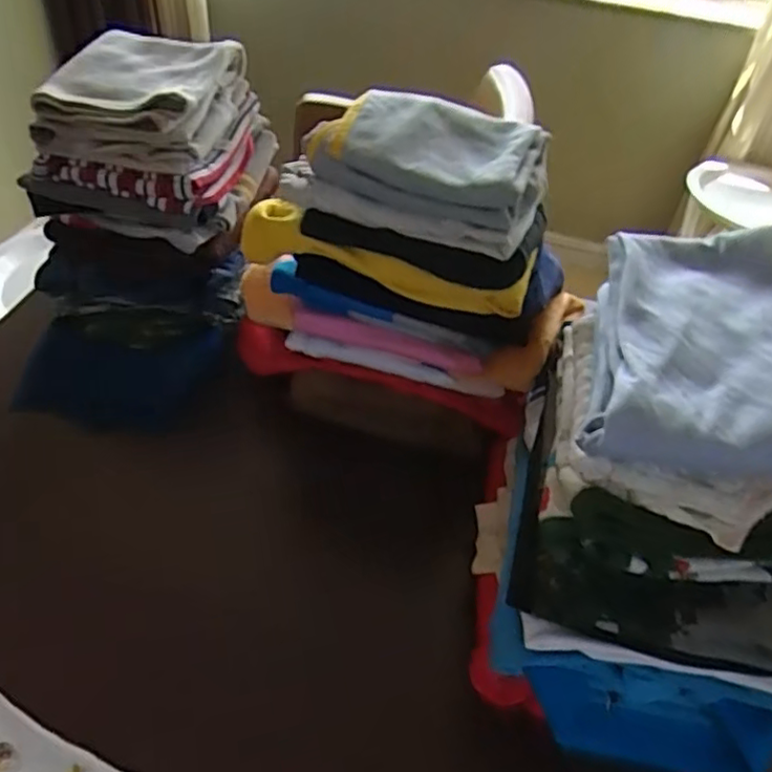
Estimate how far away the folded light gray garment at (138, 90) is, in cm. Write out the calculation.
Endpoints: (31, 102), (245, 52)
True span ≈ 24.9 cm
Apparent span = √((245 − 31)² + (102 − 52)²) = 220 px
Focal length ≈ 670 px
Depth = focal length × true span ÷ apparent span = 670 × 24.9 ÷ 220 = 75.8 cm
